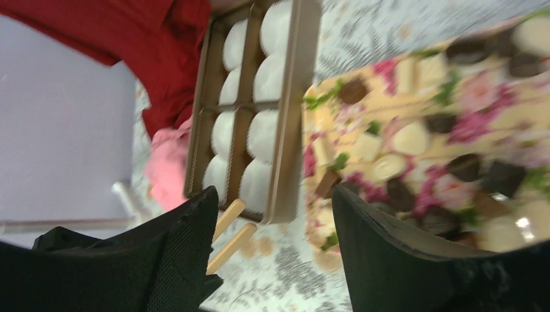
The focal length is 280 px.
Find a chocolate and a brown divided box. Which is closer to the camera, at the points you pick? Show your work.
Chocolate: at (464, 166), depth ≈ 24.6 cm
Brown divided box: at (300, 52), depth ≈ 36.4 cm
Compare the depths: 24.6 < 36.4
Closer: chocolate
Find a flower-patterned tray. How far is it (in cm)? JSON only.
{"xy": [497, 103], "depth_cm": 24.6}
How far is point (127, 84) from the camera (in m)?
0.839
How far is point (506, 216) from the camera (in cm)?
22.8
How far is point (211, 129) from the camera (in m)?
0.498
